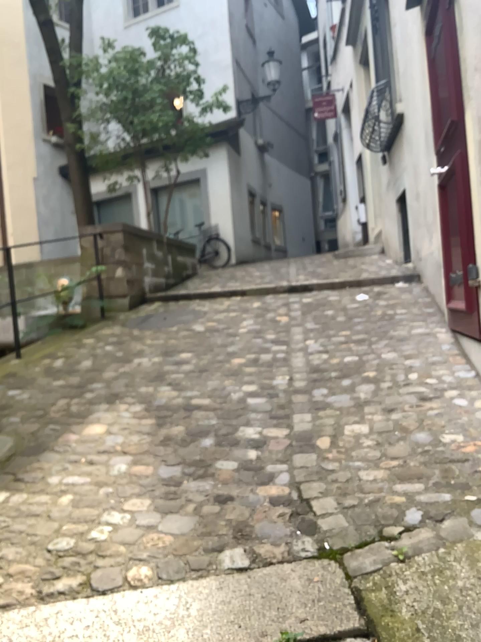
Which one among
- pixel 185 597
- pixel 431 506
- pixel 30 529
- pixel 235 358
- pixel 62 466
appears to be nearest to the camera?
pixel 185 597

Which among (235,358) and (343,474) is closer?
(343,474)

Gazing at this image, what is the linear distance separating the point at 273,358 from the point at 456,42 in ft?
6.20

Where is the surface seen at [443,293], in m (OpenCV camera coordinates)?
(1.23, -0.12, 3.26)

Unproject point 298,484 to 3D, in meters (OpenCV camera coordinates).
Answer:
(0.21, 0.60, 1.91)

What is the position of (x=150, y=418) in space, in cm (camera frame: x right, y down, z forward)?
(-43, 50, 259)

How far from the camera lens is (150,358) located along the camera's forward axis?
11.6 feet

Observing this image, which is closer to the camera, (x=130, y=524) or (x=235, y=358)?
(x=130, y=524)

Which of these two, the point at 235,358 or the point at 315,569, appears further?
the point at 235,358

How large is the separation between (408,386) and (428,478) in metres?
0.83

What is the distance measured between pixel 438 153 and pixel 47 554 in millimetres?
2476

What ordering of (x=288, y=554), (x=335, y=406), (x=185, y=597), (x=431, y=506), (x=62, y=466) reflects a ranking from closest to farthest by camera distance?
1. (x=185, y=597)
2. (x=288, y=554)
3. (x=431, y=506)
4. (x=62, y=466)
5. (x=335, y=406)

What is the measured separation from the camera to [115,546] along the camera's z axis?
1.62 meters

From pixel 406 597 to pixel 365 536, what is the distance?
0.82 ft

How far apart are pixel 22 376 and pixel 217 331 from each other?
55.5 inches

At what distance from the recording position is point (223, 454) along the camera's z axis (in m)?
2.19

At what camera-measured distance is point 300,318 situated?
14.0 ft

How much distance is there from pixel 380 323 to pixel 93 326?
2.48 metres

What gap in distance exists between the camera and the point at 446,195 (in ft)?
9.28

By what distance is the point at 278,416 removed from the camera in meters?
2.49

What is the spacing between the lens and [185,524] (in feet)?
5.66

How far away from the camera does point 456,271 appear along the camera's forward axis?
2.93 metres

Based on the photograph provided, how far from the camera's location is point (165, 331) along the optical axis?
423 cm
